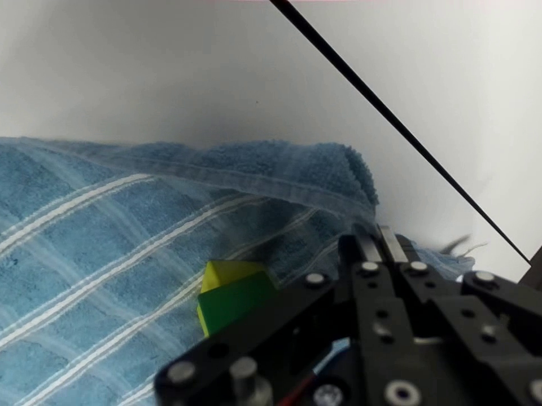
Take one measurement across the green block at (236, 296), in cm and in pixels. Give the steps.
Actual size ≈ 5.8 cm
Opposite edges: (203, 316), (268, 277)
Size in the image = √((268 - 203)² + (316 - 277)²) = 76 px
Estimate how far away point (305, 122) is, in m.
0.30
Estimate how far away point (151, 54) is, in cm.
23.8
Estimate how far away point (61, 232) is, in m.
0.25
